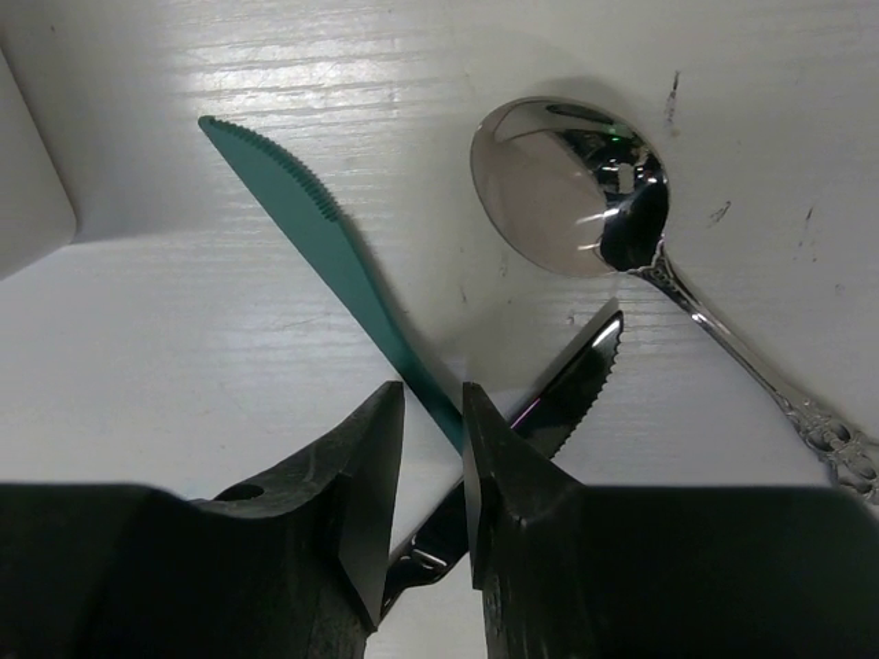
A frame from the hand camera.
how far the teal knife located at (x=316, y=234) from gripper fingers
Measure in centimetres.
5.2
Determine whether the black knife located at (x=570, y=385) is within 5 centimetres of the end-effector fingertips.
yes
